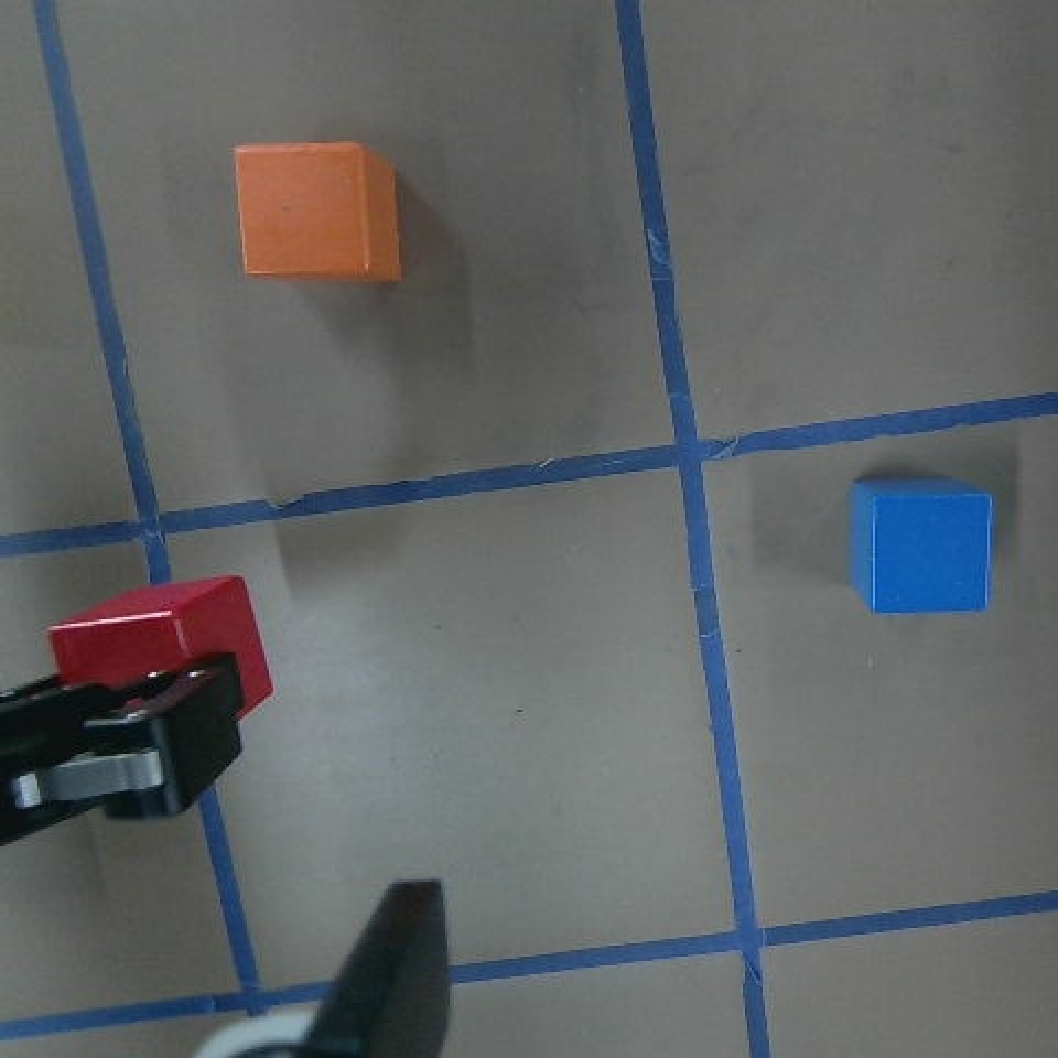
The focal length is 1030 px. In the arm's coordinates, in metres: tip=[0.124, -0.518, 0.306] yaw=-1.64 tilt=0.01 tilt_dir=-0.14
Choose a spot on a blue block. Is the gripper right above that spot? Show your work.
Blue block: at (922, 534)
Where the gripper would land: (702, 586)
Gap right in the image: about 0.088 m
Gap up in the image: about 0.027 m
Image right, in the arm's axes = (cos(yaw), sin(yaw)) = (cos(-1.64), sin(-1.64)) = (-0.069, -0.998)
Image up, in the arm's axes = (-sin(yaw), cos(yaw)) = (0.998, -0.069)
Move = gap right * image right + gap up * image up = 0.088 * (-0.069, -0.998) + 0.027 * (0.998, -0.069) = (0.021, -0.090) m
Target = tip + move = (0.124, -0.518) + (0.021, -0.090) = (0.145, -0.608) m
Length of the move = sqrt(0.021^2 + (-0.090)^2) = 0.092 m
Lined up (within 0.02 m)? 0.092 >= 0.02, so no
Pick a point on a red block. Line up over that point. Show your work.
Red block: at (168, 627)
Where the gripper would land: (702, 586)
Gap right in the image: about -0.189 m
Gap up in the image: about 0.008 m, after correcting for the viewing angle (in raw pixels, the point is below the landing spot)
Image right, in the arm's axes = (cos(yaw), sin(yaw)) = (cos(-1.64), sin(-1.64)) = (-0.069, -0.998)
Image up, in the arm's axes = (-sin(yaw), cos(yaw)) = (0.998, -0.069)
Move = gap right * image right + gap up * image up = -0.189 * (-0.069, -0.998) + 0.008 * (0.998, -0.069) = (0.021, 0.188) m
Target = tip + move = (0.124, -0.518) + (0.021, 0.188) = (0.145, -0.330) m
Length of the move = sqrt(0.021^2 + 0.188^2) = 0.189 m
Lined up before moving (within 0.02 m)? 0.189 >= 0.02, so no
